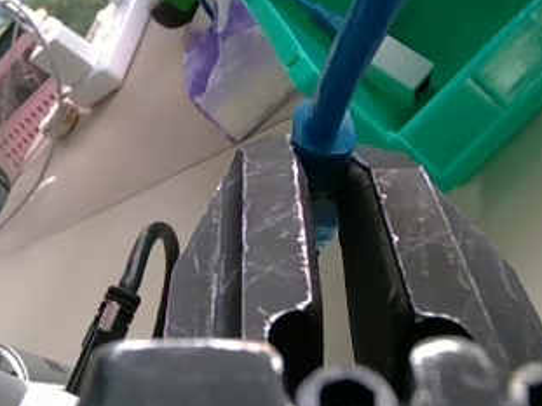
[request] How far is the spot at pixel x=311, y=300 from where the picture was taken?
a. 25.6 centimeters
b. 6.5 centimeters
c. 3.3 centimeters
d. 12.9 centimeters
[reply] b.
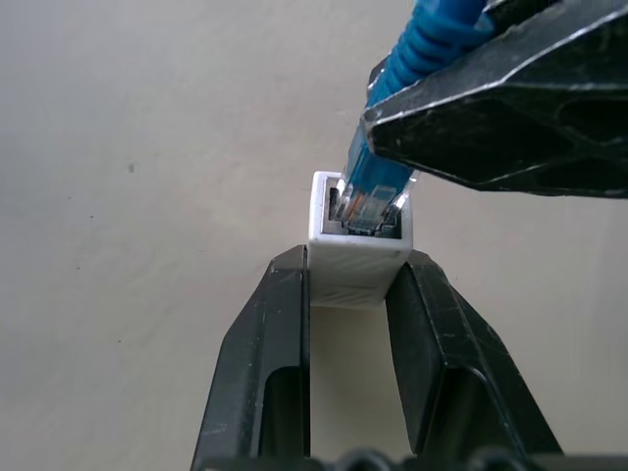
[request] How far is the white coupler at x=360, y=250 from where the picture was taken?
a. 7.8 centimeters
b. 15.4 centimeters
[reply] a.
